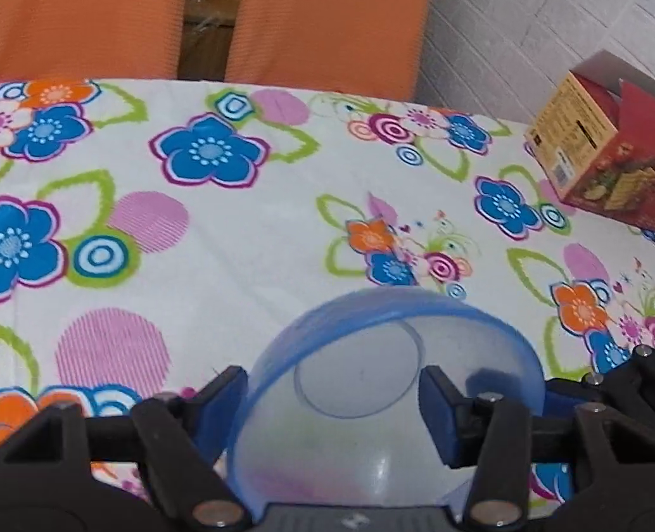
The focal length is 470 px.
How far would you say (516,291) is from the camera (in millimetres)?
359

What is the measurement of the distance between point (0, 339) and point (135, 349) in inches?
3.11

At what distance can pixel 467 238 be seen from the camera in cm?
37.9

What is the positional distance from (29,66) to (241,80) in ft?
1.251

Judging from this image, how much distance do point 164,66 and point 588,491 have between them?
0.780 metres

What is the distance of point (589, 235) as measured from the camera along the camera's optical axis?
452 millimetres

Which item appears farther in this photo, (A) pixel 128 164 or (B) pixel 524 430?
(A) pixel 128 164

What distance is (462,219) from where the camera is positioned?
0.391 meters

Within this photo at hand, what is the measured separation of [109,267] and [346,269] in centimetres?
15.3

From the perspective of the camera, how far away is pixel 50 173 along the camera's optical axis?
28.2 cm

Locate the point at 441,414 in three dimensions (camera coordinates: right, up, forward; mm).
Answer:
(30, -39, 118)

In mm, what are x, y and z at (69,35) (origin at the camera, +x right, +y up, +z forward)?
(-424, 368, 614)

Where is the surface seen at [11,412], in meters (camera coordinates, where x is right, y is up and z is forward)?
(-0.159, -0.073, 0.189)

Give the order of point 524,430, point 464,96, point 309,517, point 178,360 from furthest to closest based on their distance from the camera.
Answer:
1. point 464,96
2. point 178,360
3. point 524,430
4. point 309,517

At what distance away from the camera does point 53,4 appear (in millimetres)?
574

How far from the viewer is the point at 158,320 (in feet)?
0.820

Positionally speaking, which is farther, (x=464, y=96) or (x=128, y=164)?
(x=464, y=96)

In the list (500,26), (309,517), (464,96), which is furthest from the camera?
(464,96)

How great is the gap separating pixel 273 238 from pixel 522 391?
0.694ft

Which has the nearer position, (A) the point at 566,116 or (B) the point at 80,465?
(B) the point at 80,465

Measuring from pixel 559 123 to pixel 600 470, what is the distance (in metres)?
0.505

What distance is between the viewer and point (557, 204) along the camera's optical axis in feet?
1.533

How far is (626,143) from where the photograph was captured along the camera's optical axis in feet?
1.316
